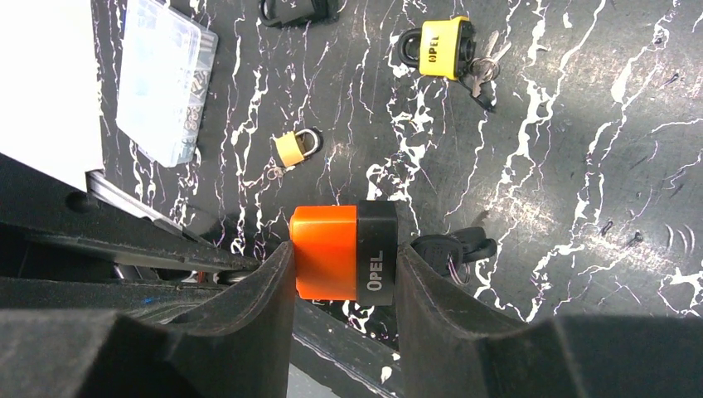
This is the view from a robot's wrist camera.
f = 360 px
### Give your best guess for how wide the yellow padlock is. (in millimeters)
34 mm, roughly.

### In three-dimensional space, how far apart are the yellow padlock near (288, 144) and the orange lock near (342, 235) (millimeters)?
Somewhere around 311 mm.

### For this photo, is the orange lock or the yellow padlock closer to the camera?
The orange lock is closer to the camera.

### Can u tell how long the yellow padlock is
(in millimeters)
I'd put the yellow padlock at 55 mm.

